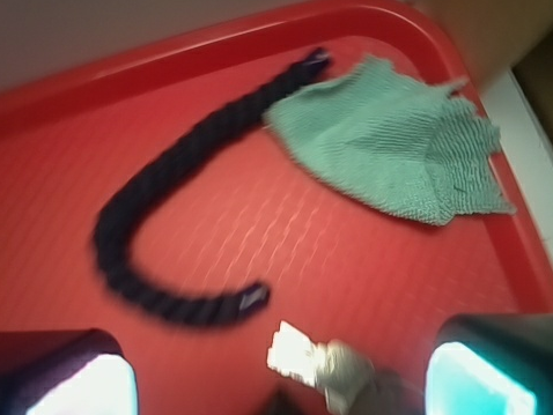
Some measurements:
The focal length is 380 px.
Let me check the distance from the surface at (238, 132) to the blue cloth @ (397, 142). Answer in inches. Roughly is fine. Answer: About 3 inches.
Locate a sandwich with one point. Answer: I don't see any sandwich in this image.
